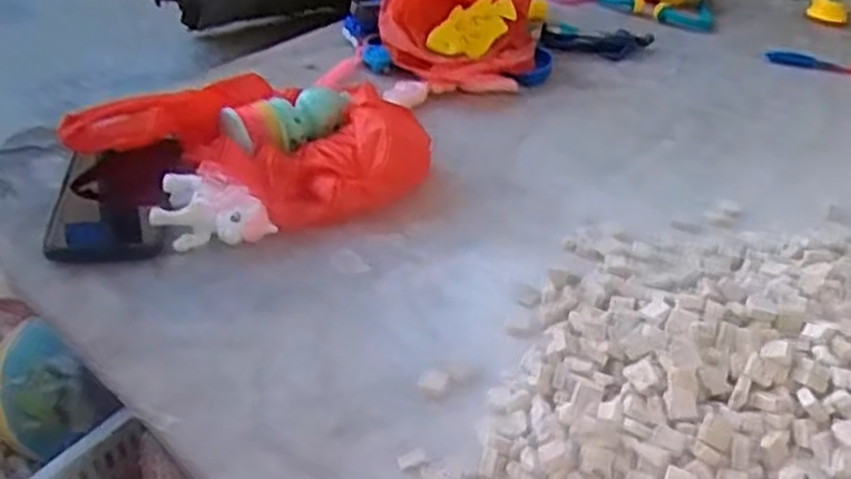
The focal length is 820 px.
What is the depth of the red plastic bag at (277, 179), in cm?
64.4
